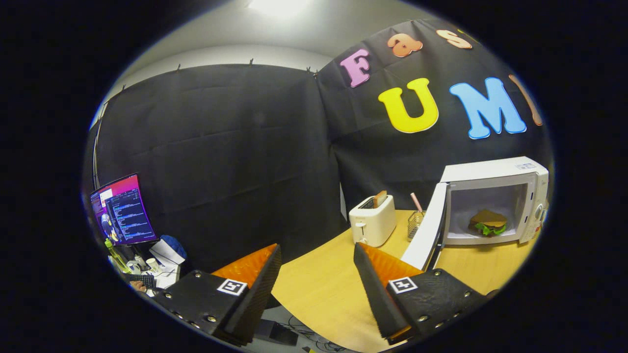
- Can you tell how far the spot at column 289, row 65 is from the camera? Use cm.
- ~99.8 cm
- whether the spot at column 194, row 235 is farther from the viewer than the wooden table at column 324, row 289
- Yep
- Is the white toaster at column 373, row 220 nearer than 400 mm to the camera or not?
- Nope
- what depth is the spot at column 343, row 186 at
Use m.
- ~1.109 m
